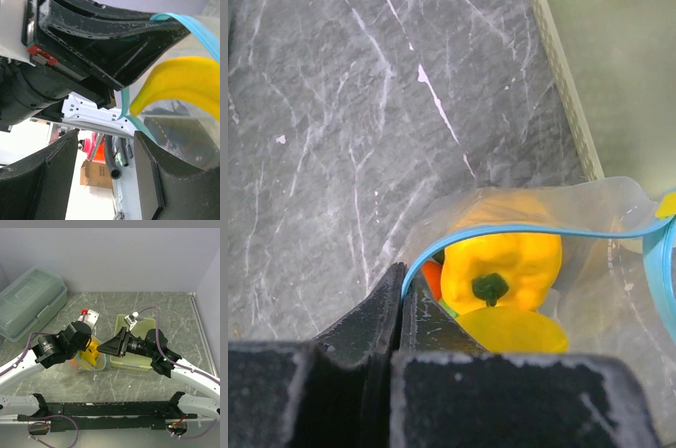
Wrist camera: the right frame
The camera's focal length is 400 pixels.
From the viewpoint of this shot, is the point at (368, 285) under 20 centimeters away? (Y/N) N
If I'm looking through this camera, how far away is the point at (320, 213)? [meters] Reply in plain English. Seen from the camera, the point at (320, 213) lies at a depth of 0.44 meters.
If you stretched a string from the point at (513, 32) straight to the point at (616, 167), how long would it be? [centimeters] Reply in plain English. The real-world distance between the point at (513, 32) and the point at (616, 167) is approximately 17 centimeters.
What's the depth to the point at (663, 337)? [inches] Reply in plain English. The point at (663, 337) lies at roughly 15 inches from the camera.
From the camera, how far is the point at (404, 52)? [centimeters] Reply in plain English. The point at (404, 52) appears at a camera distance of 44 centimeters.
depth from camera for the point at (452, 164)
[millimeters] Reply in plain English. Looking through the camera, the point at (452, 164) is about 418 millimeters away.
